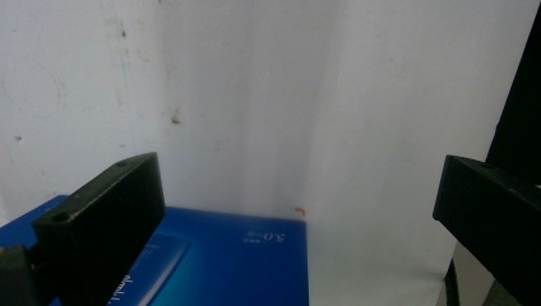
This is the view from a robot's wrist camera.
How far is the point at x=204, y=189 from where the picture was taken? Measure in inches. ~10.0 inches.
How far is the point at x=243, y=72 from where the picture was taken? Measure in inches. ~8.4 inches.
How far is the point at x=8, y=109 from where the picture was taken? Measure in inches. ~9.7 inches.
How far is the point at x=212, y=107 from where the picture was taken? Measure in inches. ~8.9 inches.
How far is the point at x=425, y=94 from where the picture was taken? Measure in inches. ~8.2 inches.
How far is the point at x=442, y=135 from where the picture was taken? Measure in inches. ~8.6 inches.
